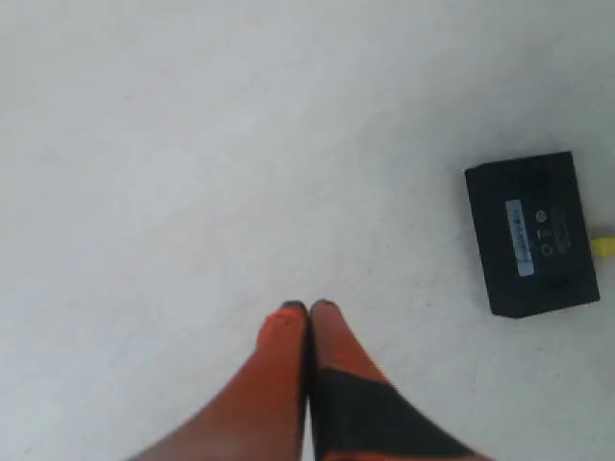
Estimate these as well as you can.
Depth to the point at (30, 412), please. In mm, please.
Around 222 millimetres
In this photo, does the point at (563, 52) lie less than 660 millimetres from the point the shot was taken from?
Yes
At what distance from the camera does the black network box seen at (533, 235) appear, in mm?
Around 248 millimetres
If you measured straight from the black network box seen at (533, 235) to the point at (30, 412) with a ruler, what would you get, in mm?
Around 261 millimetres
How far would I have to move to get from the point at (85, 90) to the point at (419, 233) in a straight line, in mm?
Around 187 millimetres
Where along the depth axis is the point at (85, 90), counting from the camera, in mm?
Around 229 millimetres
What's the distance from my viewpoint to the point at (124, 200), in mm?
Around 232 millimetres
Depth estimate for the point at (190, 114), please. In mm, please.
Around 240 millimetres
